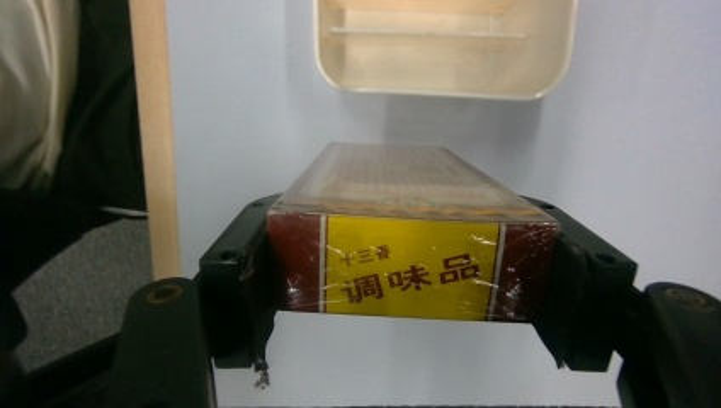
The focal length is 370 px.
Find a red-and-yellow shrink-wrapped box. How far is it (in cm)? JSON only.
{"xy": [407, 240], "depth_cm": 6.9}
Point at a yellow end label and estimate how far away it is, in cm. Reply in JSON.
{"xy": [408, 267], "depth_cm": 7.0}
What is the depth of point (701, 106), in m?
0.306
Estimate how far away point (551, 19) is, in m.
0.211
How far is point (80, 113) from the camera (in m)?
0.334
